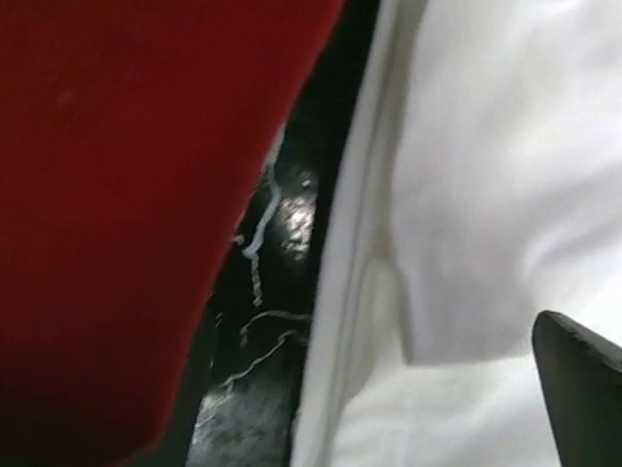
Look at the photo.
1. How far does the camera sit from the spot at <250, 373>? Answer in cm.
Roughly 16.2 centimetres.
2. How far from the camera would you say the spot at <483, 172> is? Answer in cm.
The camera is 15.5 centimetres from the spot at <483, 172>.
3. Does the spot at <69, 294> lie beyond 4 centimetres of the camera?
yes
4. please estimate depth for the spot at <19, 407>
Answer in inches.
Somewhere near 2.6 inches.
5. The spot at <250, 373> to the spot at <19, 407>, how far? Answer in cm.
The distance is about 9.8 centimetres.
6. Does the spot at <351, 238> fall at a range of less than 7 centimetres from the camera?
no
